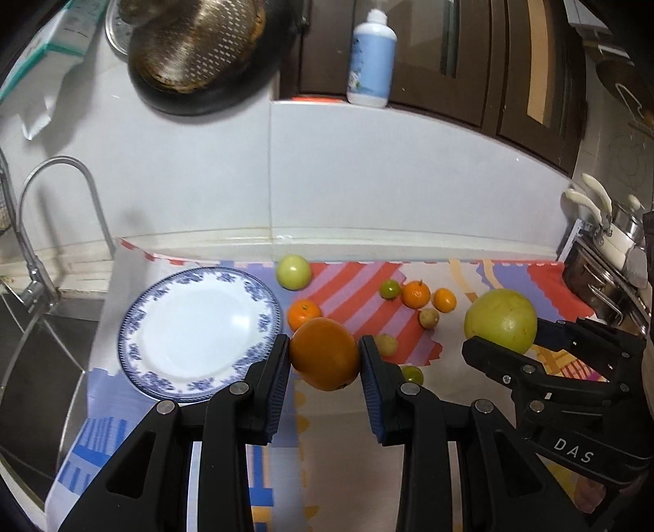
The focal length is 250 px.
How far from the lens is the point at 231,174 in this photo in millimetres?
305

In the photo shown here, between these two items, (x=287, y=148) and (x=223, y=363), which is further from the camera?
(x=287, y=148)

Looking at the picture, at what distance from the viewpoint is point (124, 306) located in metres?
0.261

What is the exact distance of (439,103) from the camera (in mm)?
314

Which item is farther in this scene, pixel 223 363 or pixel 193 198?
pixel 193 198

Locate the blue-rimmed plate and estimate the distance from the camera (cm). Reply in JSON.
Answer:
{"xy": [196, 327], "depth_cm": 27.7}

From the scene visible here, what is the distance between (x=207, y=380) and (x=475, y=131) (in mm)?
557

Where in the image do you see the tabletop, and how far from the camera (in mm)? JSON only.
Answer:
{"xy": [348, 450], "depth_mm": 185}

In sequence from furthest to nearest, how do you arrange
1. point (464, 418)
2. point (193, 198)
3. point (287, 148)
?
1. point (193, 198)
2. point (287, 148)
3. point (464, 418)

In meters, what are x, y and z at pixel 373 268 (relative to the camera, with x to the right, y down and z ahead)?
(0.078, -0.015, 0.390)

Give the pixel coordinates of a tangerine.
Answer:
[305, 314]

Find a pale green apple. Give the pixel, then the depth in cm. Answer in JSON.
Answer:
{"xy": [293, 271], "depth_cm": 33.1}

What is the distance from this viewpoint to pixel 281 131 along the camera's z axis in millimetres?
278

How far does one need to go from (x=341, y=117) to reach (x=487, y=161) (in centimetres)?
25.0

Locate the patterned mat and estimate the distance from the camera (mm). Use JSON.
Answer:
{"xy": [368, 295], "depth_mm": 351}

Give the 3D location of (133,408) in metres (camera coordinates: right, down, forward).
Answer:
(-0.198, 0.135, 0.179)

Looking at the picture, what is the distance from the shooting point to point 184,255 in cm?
35.5

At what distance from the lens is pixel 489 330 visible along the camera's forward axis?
0.407 ft

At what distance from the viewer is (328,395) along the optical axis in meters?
0.230

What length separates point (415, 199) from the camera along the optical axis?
357mm

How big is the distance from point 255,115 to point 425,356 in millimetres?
362
